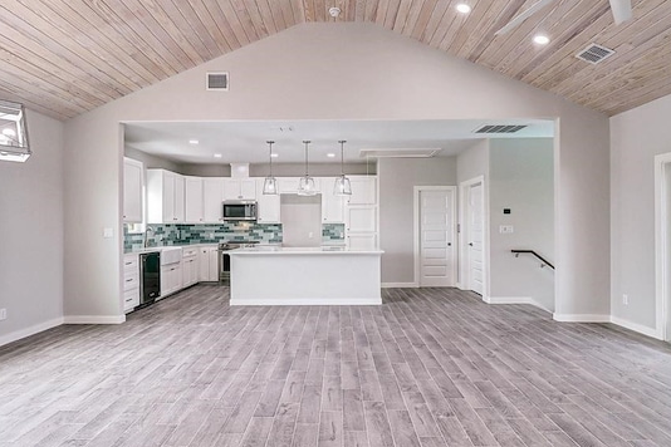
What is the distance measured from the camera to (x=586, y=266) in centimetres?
515

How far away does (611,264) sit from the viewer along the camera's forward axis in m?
5.12

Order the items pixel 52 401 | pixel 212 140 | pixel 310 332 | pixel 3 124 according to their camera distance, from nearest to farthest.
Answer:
pixel 3 124 → pixel 52 401 → pixel 310 332 → pixel 212 140

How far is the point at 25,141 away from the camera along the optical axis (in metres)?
2.45

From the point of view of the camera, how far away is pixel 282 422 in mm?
2546

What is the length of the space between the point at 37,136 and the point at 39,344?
7.99ft

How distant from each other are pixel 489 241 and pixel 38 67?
6.27m

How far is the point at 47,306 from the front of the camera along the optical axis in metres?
5.05

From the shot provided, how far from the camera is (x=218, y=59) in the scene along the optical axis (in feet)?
17.0

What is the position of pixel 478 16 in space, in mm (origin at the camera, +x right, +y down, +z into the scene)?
(1430, -2064, 4119)

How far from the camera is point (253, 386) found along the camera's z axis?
3157 mm

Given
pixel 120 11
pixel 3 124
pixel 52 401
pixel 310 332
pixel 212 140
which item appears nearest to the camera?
pixel 3 124

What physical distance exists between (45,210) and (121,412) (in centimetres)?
343

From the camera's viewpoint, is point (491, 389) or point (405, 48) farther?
point (405, 48)

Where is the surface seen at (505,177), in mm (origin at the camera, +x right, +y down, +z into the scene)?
(2794, -745, 6647)

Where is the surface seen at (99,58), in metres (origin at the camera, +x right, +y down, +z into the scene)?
(-2.43, -1.70, 4.28)

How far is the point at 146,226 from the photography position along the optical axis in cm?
790

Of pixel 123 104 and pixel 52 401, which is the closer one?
pixel 52 401

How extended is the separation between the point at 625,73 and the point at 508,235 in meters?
3.04

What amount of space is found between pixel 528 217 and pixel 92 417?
636cm

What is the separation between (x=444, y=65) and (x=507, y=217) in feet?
9.30

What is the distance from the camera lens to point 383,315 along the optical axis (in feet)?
18.5
